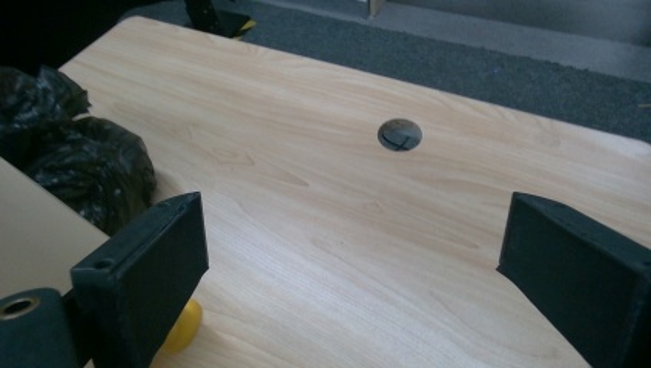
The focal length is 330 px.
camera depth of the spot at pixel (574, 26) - 1349 millimeters.
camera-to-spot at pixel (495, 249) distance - 298 millimeters.
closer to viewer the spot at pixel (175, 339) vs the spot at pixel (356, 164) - The spot at pixel (175, 339).
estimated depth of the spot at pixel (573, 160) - 337 millimeters.
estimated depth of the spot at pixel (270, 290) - 302 millimeters.
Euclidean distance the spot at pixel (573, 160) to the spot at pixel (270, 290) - 328 millimeters.
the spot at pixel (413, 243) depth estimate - 310 millimeters.
